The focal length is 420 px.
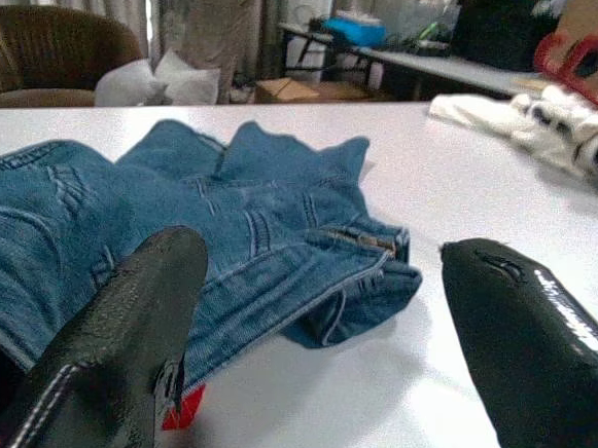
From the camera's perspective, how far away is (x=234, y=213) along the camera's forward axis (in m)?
0.24

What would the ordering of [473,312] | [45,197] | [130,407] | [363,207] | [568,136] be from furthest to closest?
[568,136] > [363,207] > [45,197] > [473,312] > [130,407]

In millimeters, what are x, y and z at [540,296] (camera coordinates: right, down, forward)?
(40, 12, 70)

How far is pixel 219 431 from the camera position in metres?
0.17

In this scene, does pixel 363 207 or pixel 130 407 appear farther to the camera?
pixel 363 207

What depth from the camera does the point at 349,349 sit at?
0.724 ft

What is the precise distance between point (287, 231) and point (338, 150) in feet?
0.82

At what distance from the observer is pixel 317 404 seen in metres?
0.19

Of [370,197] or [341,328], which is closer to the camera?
[341,328]

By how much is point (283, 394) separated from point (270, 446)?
26 mm

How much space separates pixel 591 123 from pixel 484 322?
1.715 feet

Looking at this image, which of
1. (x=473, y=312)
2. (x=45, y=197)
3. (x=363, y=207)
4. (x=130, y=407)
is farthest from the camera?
(x=363, y=207)

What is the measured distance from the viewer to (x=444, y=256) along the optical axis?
10.3 cm

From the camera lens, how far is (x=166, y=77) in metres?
1.23

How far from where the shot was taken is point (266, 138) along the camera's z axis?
18.26 inches

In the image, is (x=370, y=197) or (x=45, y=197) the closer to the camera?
(x=45, y=197)

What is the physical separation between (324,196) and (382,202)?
3.34 inches

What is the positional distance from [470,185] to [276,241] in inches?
12.29

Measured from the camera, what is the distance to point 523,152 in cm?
57.7

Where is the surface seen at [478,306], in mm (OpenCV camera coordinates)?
(36, 17, 85)

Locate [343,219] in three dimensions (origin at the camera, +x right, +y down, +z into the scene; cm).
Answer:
(3.3, -0.3, 31.7)

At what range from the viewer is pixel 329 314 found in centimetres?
22.3

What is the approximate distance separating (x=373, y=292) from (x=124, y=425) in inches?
7.37
